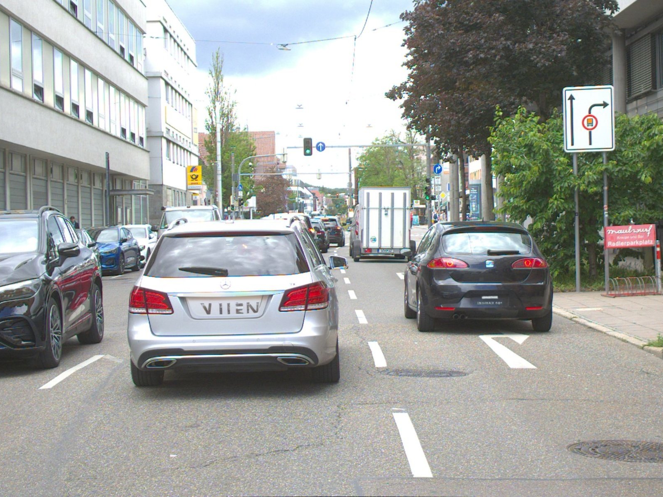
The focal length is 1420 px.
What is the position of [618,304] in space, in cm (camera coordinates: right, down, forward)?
(460, 89, 2273)

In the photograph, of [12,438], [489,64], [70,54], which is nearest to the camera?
[12,438]

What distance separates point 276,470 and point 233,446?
867mm

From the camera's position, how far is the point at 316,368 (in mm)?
11529

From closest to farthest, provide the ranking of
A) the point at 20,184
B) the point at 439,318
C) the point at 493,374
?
the point at 493,374 → the point at 439,318 → the point at 20,184

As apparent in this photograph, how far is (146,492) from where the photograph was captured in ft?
26.5

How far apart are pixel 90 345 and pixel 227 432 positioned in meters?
7.73

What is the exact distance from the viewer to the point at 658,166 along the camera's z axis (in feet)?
85.6

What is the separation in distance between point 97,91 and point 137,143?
33.8 ft

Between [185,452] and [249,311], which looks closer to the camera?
[185,452]

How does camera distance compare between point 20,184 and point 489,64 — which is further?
point 20,184

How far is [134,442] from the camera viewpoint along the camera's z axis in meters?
9.68

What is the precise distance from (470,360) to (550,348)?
5.20ft

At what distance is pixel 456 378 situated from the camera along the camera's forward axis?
1341cm

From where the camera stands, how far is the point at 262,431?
33.1 feet

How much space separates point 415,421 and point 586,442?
4.68 ft

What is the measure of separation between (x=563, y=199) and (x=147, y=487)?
1899 centimetres

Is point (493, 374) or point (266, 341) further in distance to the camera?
point (493, 374)

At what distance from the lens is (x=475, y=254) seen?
17.8 metres

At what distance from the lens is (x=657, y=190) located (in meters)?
27.2

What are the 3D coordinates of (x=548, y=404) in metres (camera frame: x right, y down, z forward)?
(1.76, 1.25, 11.49)

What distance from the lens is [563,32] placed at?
3357 cm

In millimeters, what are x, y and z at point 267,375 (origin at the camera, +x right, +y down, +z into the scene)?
(-529, 1034, 11631)
